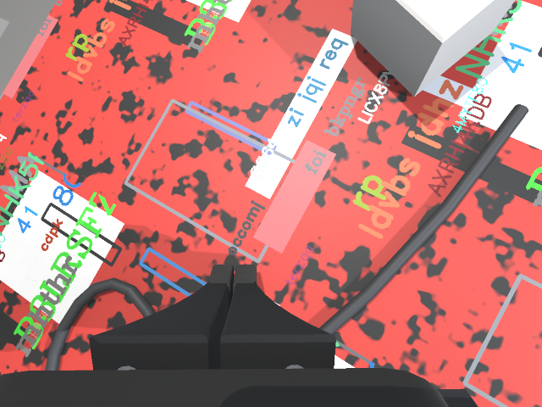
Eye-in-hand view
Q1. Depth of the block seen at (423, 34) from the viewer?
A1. About 107 millimeters from the camera.

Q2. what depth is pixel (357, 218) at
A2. 137 millimeters or so.

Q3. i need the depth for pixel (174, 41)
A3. Somewhere near 162 millimeters.

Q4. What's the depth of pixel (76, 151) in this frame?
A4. Around 163 millimeters.

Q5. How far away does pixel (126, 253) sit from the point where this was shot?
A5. Looks like 152 millimeters.

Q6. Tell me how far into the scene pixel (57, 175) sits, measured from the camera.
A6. 163 millimeters from the camera.

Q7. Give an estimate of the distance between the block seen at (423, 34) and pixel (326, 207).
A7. Just about 67 millimeters.

